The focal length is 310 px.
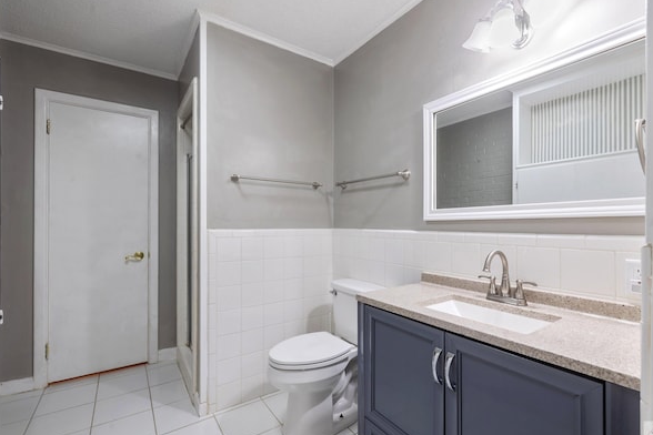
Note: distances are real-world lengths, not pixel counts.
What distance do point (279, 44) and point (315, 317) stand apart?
198 centimetres

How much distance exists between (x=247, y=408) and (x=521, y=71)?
2.33 meters

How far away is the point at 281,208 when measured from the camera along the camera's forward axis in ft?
7.18

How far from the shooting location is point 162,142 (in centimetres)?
261

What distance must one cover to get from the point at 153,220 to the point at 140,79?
114cm

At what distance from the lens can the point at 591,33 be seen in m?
1.14

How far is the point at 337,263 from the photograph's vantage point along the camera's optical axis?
7.72ft

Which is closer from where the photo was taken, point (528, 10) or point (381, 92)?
point (528, 10)

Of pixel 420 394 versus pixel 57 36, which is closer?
pixel 420 394

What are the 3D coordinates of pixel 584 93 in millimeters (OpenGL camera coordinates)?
(981, 470, -1168)

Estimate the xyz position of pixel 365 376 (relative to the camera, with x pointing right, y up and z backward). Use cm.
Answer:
(17, -70, -134)

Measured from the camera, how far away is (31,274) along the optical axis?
7.07 feet

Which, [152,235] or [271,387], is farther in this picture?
[152,235]

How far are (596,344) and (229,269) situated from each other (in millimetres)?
1751

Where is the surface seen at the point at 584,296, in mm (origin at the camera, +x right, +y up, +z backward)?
(954, -294, -1124)

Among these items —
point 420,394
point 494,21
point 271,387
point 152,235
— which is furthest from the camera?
point 152,235

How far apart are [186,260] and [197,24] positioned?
173cm

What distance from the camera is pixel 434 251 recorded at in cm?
166

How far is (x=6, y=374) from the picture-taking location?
82.2 inches

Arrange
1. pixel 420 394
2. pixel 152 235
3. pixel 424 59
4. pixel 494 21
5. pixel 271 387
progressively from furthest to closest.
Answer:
pixel 152 235
pixel 271 387
pixel 424 59
pixel 494 21
pixel 420 394

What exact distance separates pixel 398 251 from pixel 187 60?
6.72 ft

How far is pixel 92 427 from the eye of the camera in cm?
175

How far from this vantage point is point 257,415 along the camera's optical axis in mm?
1851
